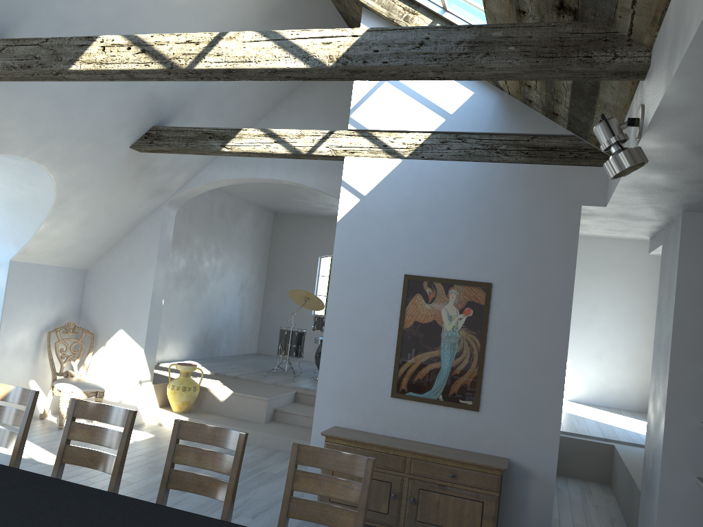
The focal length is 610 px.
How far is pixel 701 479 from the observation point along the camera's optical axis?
4.33 m

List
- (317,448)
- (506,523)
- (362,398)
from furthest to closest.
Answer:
(362,398) → (506,523) → (317,448)

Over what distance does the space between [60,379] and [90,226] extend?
6.01 ft

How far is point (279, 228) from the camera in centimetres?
1271

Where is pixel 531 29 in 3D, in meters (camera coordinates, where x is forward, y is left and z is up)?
(3.12, -0.92, 1.20)

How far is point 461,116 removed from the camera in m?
5.20

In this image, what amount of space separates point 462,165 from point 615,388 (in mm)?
7104

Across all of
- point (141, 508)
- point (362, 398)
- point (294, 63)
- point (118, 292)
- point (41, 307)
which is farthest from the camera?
point (118, 292)

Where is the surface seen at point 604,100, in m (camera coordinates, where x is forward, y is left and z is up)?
(3.88, -1.61, 1.04)

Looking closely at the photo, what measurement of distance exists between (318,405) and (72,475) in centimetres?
225

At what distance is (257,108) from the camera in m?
6.97

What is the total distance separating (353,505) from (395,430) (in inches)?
27.1

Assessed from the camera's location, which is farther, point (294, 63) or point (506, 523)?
point (506, 523)

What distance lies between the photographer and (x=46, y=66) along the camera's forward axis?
4.09 metres

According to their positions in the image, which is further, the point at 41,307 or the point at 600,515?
the point at 41,307

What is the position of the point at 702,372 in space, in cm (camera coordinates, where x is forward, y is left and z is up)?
(447, -258, -80)

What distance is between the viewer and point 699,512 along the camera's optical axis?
4387 mm

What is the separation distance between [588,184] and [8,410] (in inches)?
176

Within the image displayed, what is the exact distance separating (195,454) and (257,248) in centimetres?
889

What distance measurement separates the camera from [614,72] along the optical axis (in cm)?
306

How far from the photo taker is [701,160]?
128 inches

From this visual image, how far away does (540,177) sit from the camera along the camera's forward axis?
495 cm

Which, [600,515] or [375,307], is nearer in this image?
[375,307]
